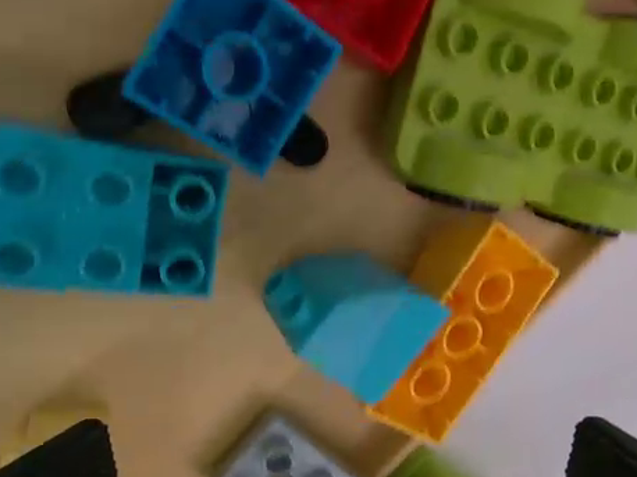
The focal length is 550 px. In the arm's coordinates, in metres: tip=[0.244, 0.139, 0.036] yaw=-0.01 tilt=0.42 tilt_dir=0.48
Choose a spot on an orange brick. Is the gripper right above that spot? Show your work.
Orange brick: at (486, 314)
Where the gripper would land: (278, 341)
Offset right in the picture ≈ 0.065 m
Offset up in the picture ≈ -0.004 m
Picture right, in the arm's axes = (cos(yaw), sin(yaw)) = (cos(-0.01), sin(-0.01)) = (1.000, -0.010)
Picture up, in the arm's axes = (-sin(yaw), cos(yaw)) = (0.010, 1.000)
Move = offset right × picture right + offset up × picture up = 0.065 × (1.000, -0.010) + (-0.004) × (0.010, 1.000) = (0.065, -0.005) m
Target = tip + move = (0.244, 0.139) + (0.065, -0.005) = (0.309, 0.134) m
Distance to move = √(0.065² + (-0.005)²) = 0.065 m
Lined up (within 0.02 m)? 0.065 ≥ 0.02, so no
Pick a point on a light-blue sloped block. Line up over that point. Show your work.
Light-blue sloped block: at (360, 320)
Where the gripper would land: (278, 341)
Offset right in the picture ≈ 0.019 m
Offset up in the picture ≈ 0.006 m
Picture right, in the arm's axes = (cos(yaw), sin(yaw)) = (cos(-0.01), sin(-0.01)) = (1.000, -0.010)
Picture up, in the arm's axes = (-sin(yaw), cos(yaw)) = (0.010, 1.000)
Move = offset right × picture right + offset up × picture up = 0.019 × (1.000, -0.010) + 0.006 × (0.010, 1.000) = (0.019, 0.006) m
Target = tip + move = (0.244, 0.139) + (0.019, 0.006) = (0.263, 0.145) m
Distance to move = √(0.019² + 0.006²) = 0.01992 m
Lined up before moving (within 0.02 m)? 0.01992 < 0.02, so yes
